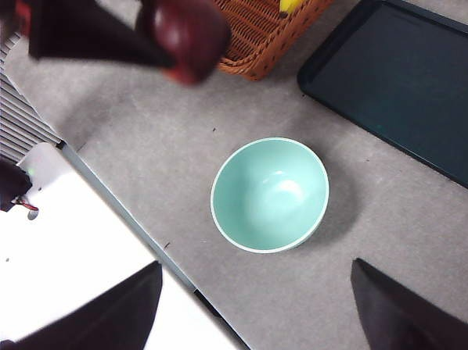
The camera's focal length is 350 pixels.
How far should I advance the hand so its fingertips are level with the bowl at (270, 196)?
10 in
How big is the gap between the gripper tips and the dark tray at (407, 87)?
14 in
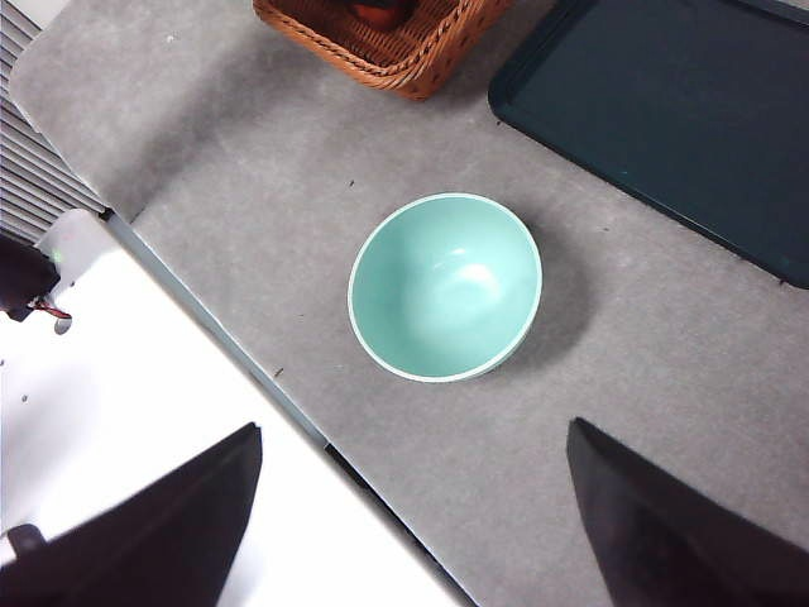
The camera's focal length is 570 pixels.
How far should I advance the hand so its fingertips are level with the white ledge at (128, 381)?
12 in
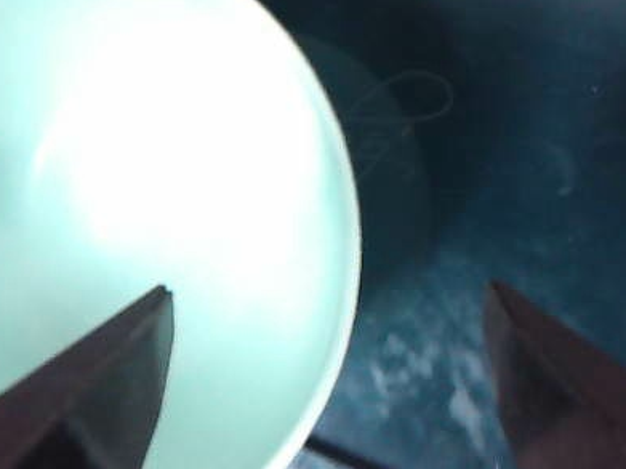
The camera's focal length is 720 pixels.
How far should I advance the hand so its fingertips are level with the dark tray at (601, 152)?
2 in
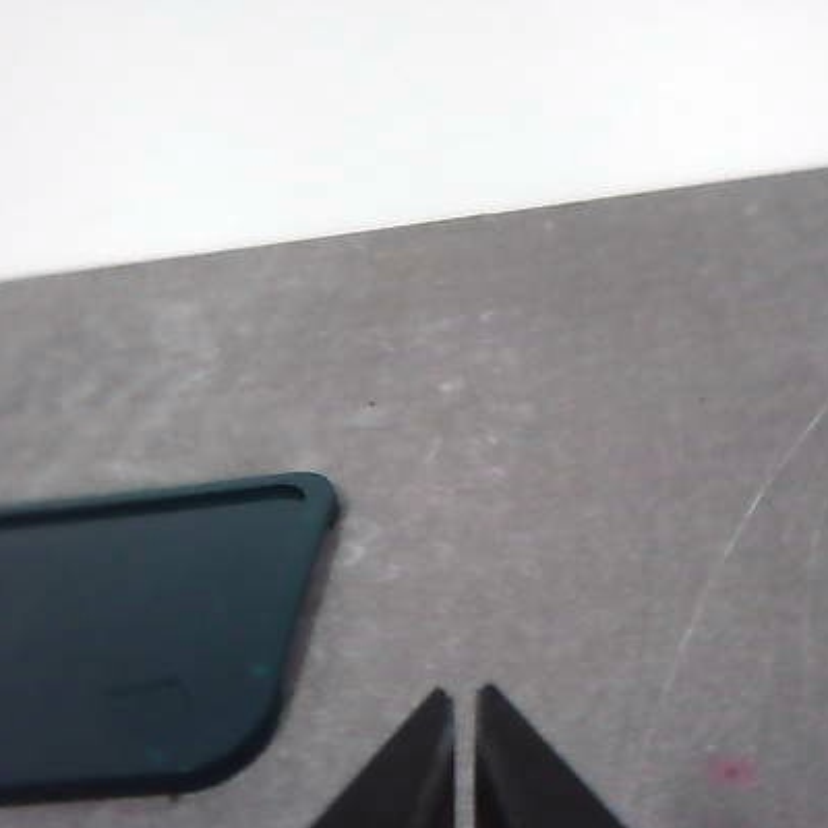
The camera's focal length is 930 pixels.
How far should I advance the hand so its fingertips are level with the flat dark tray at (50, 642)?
8 in
